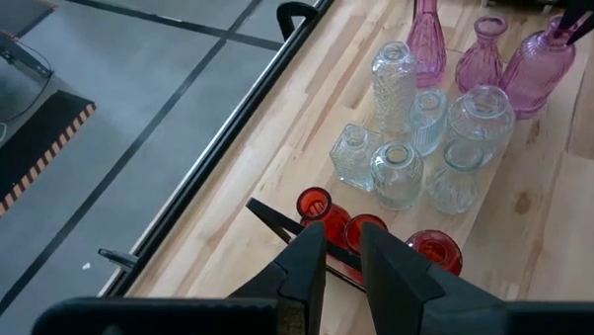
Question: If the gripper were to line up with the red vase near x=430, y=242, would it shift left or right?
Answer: right

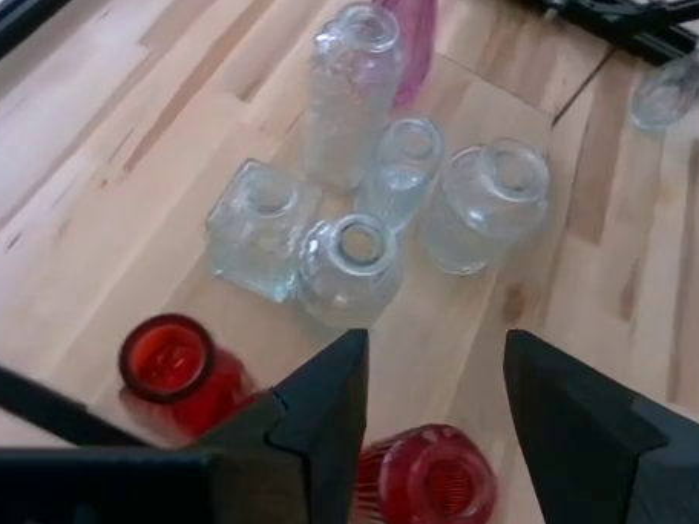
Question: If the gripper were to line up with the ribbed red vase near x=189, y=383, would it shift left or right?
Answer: left

